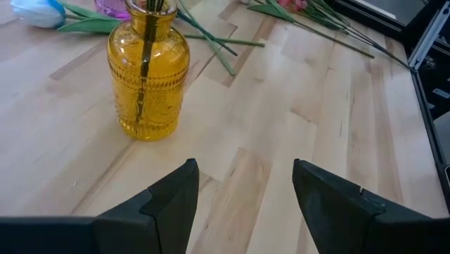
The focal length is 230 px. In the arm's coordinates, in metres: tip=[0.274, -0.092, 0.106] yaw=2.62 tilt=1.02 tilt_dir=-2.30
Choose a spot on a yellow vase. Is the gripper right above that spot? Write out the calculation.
Yellow vase: at (148, 74)
Where the gripper would land: (197, 226)
Error right in the image ≈ -0.062 m
Error up in the image ≈ 0.086 m
Image right, in the arm's axes = (cos(yaw), sin(yaw)) = (cos(2.62), sin(2.62)) = (-0.867, 0.498)
Image up, in the arm's axes = (-sin(yaw), cos(yaw)) = (-0.498, -0.867)
Move = error right × image right + error up × image up = -0.062 × (-0.867, 0.498) + 0.086 × (-0.498, -0.867) = (0.011, -0.105) m
Target = tip + move = (0.274, -0.092) + (0.011, -0.105) = (0.285, -0.197) m
Length of the move = √(0.011² + (-0.105)²) = 0.106 m
Lined up (within 0.02 m)? 0.106 ≥ 0.02, so no
